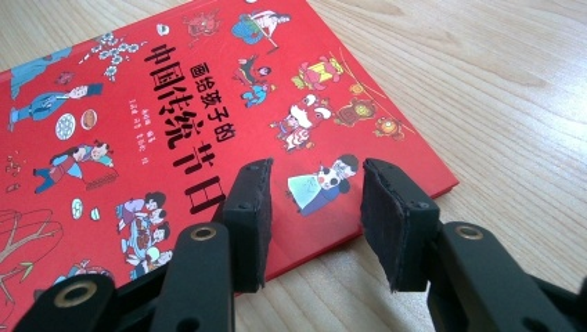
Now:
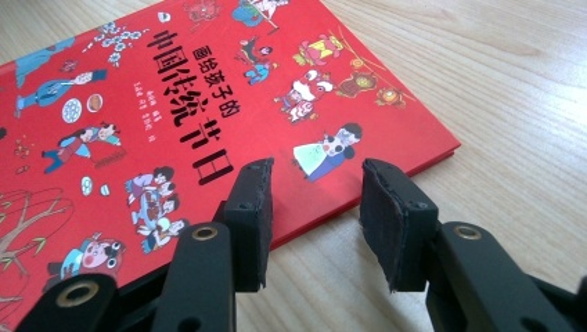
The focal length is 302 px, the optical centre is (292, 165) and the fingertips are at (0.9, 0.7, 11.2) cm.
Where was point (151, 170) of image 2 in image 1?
[143, 195]
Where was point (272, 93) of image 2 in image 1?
[268, 117]
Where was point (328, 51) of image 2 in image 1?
[328, 75]
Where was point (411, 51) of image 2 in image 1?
[413, 76]
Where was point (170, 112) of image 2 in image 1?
[165, 133]
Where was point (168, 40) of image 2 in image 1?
[165, 55]
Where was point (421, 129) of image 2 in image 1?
[419, 163]
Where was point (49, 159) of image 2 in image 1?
[40, 178]
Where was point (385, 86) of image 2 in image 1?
[384, 115]
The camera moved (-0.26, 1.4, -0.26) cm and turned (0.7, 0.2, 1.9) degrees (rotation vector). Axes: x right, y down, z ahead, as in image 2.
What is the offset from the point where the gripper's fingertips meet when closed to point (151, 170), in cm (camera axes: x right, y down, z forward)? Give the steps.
Same point in image 1: (143, 195)
Lens distortion: small
Without the rotation = (143, 195) rotated by (-0.7, -0.2, -1.9) degrees = (143, 204)
Parallax in y = 204 - 170 = 34 px
Pixels from centre = 204 - 165 = 39 px
Depth = (focal length · move down - pixels from centre · move ahead) / parallax = (302 · 1.4 - 39 · (-0.26)) / 34 = (422.8 - (-10.14)) / 34 = 432.94 / 34 = 12.7 cm
Right of the camera = (x - centre x) · depth / focal length = (151 - 292) · 12.7 / 302 = -5.9 cm
Down from the camera = (y - centre y) · depth / focal length = (170 - 165) · 12.7 / 302 = 0.2 cm
Offset = (right, down, depth) - fingertips = (-5.9, 0.2, 12.7) - (0.9, 0.7, 11.2) = (-6.8, -0.5, 1.5) cm
Between the fingers? no
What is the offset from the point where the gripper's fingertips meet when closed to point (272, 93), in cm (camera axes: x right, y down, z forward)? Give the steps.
Same point in image 1: (268, 117)
Lens distortion: small
Without the rotation = (268, 117) rotated by (-0.7, -0.2, -1.9) degrees = (265, 122)
Parallax in y = 122 - 93 = 29 px
Pixels from centre = 122 - 165 = -43 px
Depth = (focal length · move down - pixels from centre · move ahead) / parallax = (302 · 1.4 - (-43) · (-0.26)) / 29 = (422.8 - 11.18) / 29 = 411.62 / 29 = 14.2 cm
Right of the camera = (x - centre x) · depth / focal length = (272 - 292) · 14.2 / 302 = -0.9 cm
Down from the camera = (y - centre y) · depth / focal length = (93 - 165) · 14.2 / 302 = -3.4 cm
Offset = (right, down, depth) - fingertips = (-0.9, -3.4, 14.2) - (0.9, 0.7, 11.2) = (-1.8, -4.1, 3.0) cm
Between the fingers? no
